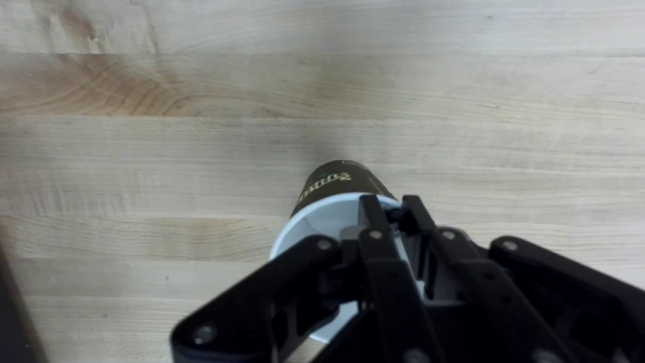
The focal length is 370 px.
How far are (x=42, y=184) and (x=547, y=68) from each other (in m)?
0.384

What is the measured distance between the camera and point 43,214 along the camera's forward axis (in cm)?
30.5

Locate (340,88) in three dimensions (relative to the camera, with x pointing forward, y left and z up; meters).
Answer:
(0.256, -0.011, 0.065)

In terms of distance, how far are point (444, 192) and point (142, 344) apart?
0.321m

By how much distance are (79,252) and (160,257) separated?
0.070m

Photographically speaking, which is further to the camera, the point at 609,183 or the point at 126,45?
the point at 609,183

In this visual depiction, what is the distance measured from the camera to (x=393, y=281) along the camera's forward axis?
0.095 m

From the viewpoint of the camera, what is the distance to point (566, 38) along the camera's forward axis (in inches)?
9.40

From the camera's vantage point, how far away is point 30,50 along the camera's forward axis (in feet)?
0.824

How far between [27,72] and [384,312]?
0.301 m

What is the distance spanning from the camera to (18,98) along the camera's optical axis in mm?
265

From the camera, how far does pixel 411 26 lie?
23.9 centimetres

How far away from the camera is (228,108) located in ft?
0.867

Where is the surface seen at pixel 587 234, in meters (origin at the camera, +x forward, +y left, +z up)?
(0.298, -0.212, -0.042)

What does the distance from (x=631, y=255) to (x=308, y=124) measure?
0.286 m

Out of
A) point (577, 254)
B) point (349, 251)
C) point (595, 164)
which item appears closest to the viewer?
point (349, 251)

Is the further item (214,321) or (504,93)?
(504,93)

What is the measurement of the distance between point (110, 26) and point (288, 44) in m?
0.118

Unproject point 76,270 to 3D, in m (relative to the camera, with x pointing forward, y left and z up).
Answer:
(0.329, 0.221, -0.078)

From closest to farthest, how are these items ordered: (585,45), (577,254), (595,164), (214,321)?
(214,321), (585,45), (595,164), (577,254)

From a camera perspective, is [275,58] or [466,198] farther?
[466,198]

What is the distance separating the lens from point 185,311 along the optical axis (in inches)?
13.57

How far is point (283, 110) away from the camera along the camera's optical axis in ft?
0.864
